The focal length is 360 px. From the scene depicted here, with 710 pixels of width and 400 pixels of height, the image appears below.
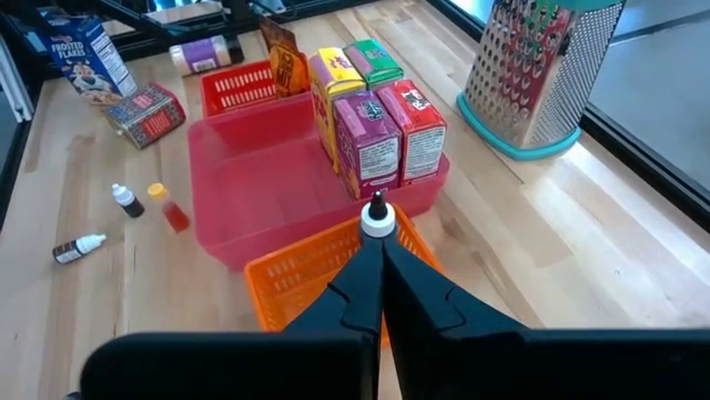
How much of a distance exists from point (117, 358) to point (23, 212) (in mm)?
555

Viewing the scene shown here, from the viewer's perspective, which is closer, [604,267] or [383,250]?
[383,250]

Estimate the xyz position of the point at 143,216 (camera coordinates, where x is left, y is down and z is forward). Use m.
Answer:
(0.250, 0.022, 0.428)

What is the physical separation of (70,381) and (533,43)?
0.544m

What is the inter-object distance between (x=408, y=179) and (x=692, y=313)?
28.0 centimetres

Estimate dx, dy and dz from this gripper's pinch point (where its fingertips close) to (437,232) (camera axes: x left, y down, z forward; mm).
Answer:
(-80, 19, 282)

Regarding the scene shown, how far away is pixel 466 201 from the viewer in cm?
41.4

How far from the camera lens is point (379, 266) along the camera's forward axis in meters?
0.087

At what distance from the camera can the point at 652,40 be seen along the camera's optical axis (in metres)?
2.051

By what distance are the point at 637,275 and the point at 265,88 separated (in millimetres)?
506

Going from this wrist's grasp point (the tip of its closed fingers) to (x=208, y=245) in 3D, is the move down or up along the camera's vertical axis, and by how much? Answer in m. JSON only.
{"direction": "down", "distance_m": 0.026}

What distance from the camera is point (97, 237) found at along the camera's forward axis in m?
0.396

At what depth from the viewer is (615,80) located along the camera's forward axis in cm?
185.7

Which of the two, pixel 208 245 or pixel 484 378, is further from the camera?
pixel 208 245

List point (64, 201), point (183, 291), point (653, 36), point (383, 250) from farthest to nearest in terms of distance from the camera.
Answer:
1. point (653, 36)
2. point (64, 201)
3. point (183, 291)
4. point (383, 250)

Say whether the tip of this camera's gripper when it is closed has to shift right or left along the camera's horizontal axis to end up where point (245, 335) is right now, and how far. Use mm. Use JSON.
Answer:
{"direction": "left", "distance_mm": 21}

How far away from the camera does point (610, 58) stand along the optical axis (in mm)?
1977

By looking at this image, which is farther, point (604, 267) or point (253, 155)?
point (253, 155)

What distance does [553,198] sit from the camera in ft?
1.347

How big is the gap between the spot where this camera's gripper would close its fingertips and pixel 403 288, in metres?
0.032

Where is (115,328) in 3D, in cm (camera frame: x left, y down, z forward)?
(22.8, 12.5, 34.4)

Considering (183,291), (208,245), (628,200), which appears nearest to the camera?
(208,245)

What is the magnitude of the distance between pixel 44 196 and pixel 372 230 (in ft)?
1.446

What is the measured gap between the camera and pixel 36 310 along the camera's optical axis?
1.181 ft

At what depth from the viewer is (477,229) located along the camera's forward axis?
0.391 metres

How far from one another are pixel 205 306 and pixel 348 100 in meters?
0.242

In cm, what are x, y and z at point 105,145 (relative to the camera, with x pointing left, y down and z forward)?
(35.2, -7.4, 51.0)
